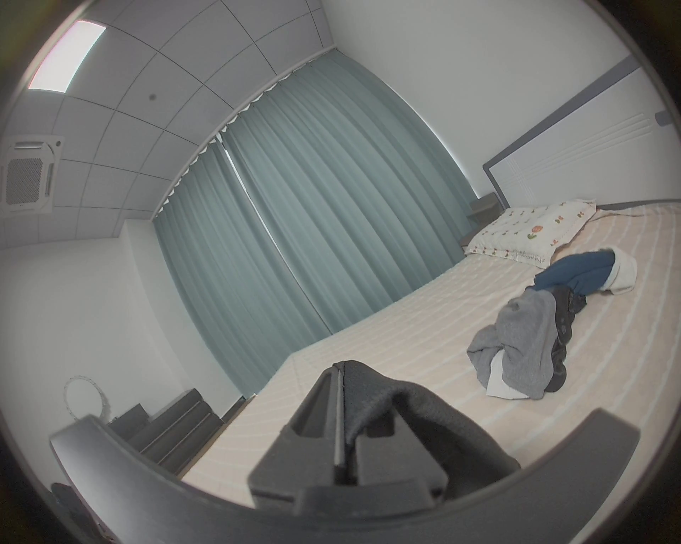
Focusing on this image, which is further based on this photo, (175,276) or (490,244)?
(175,276)

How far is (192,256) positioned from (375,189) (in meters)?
2.13

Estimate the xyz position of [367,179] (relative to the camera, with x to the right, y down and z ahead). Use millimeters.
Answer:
(224, -752, 1383)

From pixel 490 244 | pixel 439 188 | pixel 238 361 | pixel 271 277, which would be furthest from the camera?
pixel 238 361

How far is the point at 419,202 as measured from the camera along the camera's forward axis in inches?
53.34

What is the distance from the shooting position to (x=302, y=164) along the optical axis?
1456mm

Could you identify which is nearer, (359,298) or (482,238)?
(482,238)

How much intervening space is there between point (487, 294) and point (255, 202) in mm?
1836

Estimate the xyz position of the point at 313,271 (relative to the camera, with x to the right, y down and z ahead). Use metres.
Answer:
(-0.224, -0.006, 1.557)

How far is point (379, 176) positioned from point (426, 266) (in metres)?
0.82

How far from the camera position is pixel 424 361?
1.633 ft

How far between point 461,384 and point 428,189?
4.757 feet

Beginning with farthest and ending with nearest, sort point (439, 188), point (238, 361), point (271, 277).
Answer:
1. point (238, 361)
2. point (271, 277)
3. point (439, 188)

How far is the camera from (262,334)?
174.4cm

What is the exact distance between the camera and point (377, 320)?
106.1 cm

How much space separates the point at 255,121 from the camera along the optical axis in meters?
1.48

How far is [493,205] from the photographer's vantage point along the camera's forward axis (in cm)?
102.7

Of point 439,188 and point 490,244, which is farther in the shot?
point 439,188

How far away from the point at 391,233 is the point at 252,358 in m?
1.93

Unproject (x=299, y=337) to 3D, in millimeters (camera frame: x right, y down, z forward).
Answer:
(-383, 620, 1663)

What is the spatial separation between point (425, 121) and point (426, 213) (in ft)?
2.73

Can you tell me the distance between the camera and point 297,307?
5.333 feet

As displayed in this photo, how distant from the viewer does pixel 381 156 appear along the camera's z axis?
134.1 centimetres
